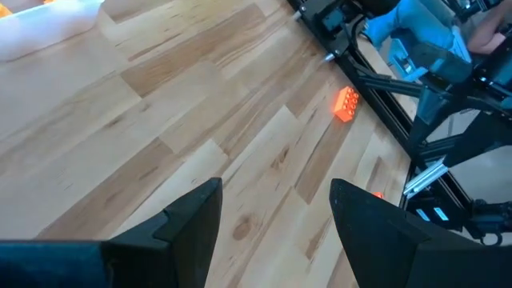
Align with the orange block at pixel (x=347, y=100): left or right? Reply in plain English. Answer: From what I can see, right.
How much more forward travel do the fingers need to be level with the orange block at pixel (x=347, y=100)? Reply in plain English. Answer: Still 39.5 cm.
